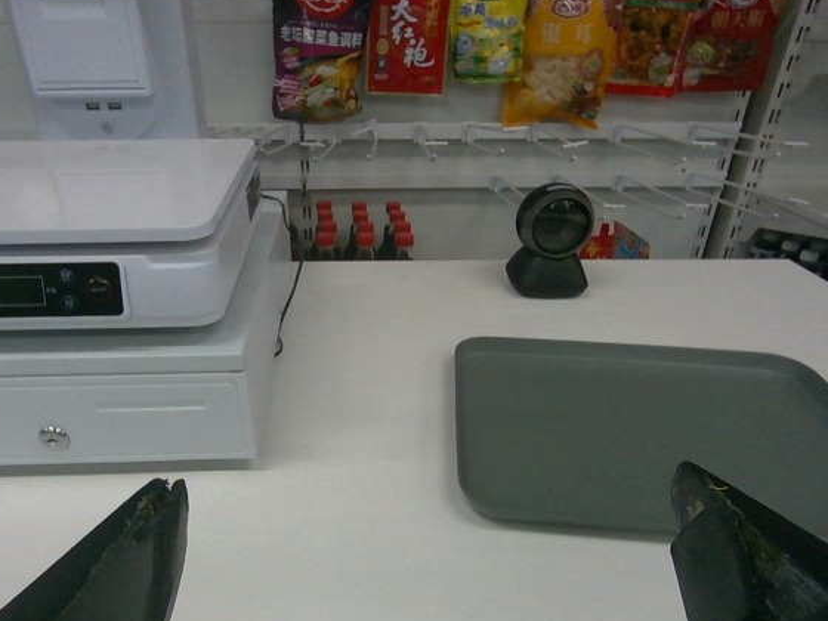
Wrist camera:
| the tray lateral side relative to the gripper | Right |
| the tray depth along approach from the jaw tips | 330 millimeters |
